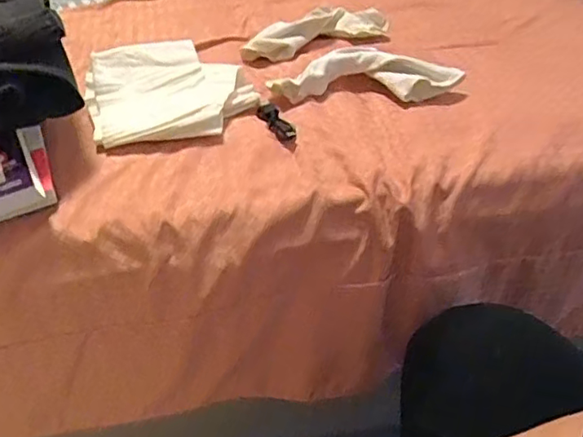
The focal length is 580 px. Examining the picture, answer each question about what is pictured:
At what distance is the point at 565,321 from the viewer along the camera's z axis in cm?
65.0

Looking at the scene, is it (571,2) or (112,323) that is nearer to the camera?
(112,323)

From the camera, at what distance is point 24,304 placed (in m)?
0.49

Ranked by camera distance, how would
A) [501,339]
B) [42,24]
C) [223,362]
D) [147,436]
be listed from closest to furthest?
[42,24] → [501,339] → [223,362] → [147,436]

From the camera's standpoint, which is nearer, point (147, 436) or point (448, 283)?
point (448, 283)

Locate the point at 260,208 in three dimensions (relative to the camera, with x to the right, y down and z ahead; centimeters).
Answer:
(-2.7, -0.9, 50.2)

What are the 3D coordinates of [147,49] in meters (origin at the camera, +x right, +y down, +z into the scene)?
(-0.142, -0.167, 0.571)

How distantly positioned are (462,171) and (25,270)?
1.269 feet

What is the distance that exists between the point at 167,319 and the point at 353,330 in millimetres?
180

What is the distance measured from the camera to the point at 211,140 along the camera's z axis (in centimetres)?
52.8

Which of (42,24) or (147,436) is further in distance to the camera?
(147,436)

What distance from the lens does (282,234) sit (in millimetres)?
507

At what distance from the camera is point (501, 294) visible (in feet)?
1.99

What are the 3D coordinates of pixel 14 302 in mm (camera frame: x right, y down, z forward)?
(-234, 71, 483)

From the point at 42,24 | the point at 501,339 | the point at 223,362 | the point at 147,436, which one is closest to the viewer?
the point at 42,24

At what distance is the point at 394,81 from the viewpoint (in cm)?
60.0

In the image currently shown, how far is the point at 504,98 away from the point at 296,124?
0.22 meters

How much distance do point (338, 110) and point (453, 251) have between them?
6.92 inches

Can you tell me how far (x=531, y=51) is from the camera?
695 millimetres

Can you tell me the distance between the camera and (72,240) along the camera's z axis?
1.553ft

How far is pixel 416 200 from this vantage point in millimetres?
523

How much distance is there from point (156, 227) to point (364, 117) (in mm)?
232

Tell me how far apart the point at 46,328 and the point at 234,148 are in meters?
0.23
